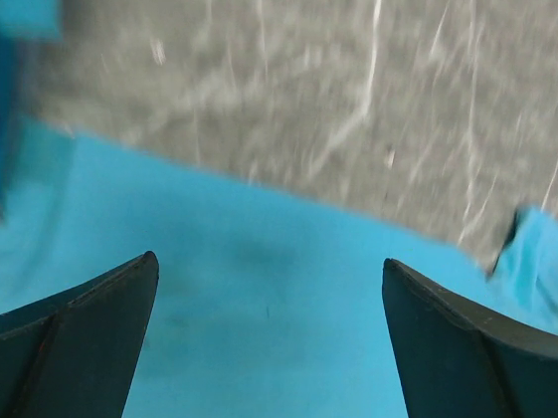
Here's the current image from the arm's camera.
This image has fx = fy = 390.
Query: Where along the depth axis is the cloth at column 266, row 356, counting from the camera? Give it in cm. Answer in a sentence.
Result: The range from the camera to the cloth at column 266, row 356 is 26.0 centimeters.
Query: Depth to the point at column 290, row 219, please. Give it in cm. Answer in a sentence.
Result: The depth of the point at column 290, row 219 is 26.2 centimeters.
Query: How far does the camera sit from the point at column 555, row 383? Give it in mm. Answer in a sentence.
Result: Looking through the camera, the point at column 555, row 383 is about 53 millimeters away.
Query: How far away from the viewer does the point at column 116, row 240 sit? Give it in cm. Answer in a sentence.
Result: Looking through the camera, the point at column 116, row 240 is about 21.7 centimeters away.
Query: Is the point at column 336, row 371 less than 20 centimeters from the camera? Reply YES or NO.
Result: NO
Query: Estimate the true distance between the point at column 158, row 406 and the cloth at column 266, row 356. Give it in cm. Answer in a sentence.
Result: As the crow flies, the point at column 158, row 406 to the cloth at column 266, row 356 is 7.3 centimeters.
